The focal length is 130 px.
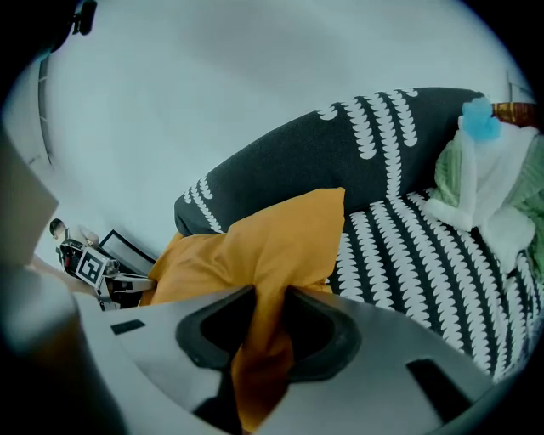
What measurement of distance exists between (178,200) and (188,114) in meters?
0.367

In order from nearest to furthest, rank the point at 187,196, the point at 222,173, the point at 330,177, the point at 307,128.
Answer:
the point at 307,128
the point at 330,177
the point at 222,173
the point at 187,196

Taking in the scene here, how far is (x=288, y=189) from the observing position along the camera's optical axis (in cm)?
35.5

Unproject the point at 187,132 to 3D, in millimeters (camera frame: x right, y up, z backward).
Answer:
(-298, 305, -346)

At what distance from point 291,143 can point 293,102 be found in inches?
4.70

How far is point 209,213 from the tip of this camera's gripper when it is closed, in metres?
0.463

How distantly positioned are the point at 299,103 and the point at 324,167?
188 millimetres

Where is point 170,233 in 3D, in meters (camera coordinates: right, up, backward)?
(-0.720, -0.094, -0.757)

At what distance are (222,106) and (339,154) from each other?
0.357 metres

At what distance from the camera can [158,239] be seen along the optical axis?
2.854ft

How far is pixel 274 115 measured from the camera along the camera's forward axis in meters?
0.299

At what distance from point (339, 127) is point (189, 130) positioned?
464mm

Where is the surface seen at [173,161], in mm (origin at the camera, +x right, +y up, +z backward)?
(-411, 240, -427)

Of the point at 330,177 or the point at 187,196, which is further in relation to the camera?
the point at 187,196

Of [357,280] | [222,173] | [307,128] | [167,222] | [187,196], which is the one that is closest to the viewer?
[357,280]

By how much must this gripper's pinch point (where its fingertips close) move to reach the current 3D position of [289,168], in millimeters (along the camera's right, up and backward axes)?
(50, 189, -221)

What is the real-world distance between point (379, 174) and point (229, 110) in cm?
45.0

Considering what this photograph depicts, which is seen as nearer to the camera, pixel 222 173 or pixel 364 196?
pixel 364 196

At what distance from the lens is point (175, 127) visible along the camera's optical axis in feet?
1.087

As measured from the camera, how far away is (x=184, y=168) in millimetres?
446

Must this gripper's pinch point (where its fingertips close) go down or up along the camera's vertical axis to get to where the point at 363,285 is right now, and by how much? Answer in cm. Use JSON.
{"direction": "down", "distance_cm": 7.5}

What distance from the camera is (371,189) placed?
29.4 cm

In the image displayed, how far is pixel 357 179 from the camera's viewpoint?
0.291 m

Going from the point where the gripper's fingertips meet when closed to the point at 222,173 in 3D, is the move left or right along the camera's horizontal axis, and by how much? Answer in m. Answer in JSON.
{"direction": "left", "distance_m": 0.160}

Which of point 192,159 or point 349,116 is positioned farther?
point 192,159

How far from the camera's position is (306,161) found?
305 mm

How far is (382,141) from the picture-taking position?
0.223 m
